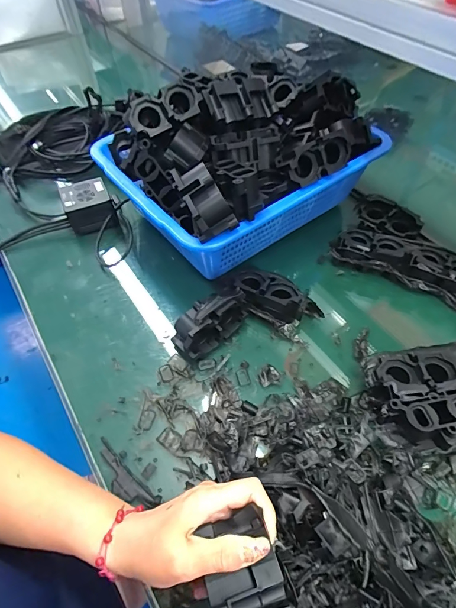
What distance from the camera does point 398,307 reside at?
569 mm

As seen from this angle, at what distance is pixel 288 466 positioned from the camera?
0.358 metres

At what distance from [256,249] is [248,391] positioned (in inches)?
9.20

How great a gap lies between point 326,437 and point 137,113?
1.535ft

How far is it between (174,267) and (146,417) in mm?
263

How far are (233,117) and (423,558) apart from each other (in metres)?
0.541

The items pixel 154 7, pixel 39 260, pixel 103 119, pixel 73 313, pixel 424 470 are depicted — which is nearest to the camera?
pixel 424 470

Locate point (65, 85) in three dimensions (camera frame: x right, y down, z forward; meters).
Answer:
(-0.639, -0.855, 1.417)

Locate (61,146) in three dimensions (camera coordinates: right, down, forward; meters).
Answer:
(-0.367, -0.345, 0.785)

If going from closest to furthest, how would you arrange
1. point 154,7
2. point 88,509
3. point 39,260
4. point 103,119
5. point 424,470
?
point 88,509, point 424,470, point 39,260, point 103,119, point 154,7

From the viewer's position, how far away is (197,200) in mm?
401

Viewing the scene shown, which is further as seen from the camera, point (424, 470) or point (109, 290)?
point (109, 290)

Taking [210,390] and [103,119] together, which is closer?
[210,390]

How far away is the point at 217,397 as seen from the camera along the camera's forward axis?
41.3 centimetres

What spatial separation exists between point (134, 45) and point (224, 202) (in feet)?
4.509

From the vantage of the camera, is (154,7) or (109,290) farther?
(154,7)

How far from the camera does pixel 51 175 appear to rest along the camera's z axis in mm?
705

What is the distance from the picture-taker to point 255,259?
0.610m

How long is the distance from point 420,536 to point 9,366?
4.908 feet

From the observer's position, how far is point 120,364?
447 mm

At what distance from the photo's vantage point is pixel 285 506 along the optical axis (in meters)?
0.316

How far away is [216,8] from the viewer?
1105 mm

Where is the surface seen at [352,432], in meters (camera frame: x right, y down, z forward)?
(0.142, 0.147, 0.378)
